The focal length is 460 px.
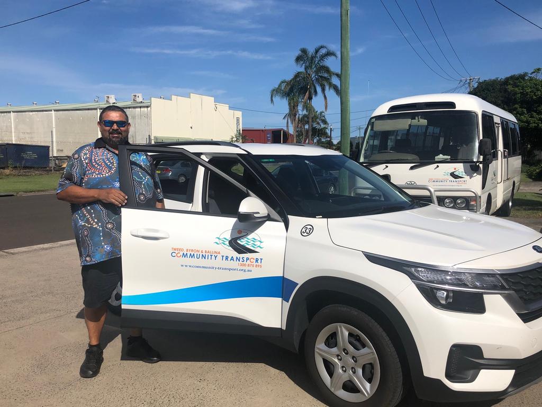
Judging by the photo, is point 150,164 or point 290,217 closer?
point 290,217

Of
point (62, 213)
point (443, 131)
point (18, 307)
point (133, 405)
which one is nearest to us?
point (133, 405)

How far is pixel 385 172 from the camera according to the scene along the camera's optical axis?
7.74 meters

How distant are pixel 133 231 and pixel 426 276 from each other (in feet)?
6.85

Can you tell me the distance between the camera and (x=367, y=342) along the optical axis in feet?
9.22

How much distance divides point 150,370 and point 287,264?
154cm

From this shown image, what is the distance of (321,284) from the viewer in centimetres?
293

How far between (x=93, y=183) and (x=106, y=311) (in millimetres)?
1063

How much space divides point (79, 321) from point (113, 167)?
1.98 metres

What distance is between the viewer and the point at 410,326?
2.58 m

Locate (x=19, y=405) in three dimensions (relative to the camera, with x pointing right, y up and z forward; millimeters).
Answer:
(-1729, -1390, 3186)

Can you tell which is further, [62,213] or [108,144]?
[62,213]

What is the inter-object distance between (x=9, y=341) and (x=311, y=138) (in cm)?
3968

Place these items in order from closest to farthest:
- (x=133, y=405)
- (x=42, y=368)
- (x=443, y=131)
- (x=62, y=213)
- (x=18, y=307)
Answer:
(x=133, y=405) → (x=42, y=368) → (x=18, y=307) → (x=443, y=131) → (x=62, y=213)

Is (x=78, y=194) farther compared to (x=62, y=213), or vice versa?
(x=62, y=213)

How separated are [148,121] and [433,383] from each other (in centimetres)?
4665

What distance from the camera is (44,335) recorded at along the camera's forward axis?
439cm

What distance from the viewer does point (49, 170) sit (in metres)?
27.6

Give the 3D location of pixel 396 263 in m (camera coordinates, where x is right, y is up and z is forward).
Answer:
(0.73, -0.35, 2.70)

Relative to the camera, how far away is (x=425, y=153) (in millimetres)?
7695

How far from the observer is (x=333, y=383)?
3033 millimetres

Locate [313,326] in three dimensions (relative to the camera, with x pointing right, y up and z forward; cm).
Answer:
(28, -81, 306)

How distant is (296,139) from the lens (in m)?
42.2
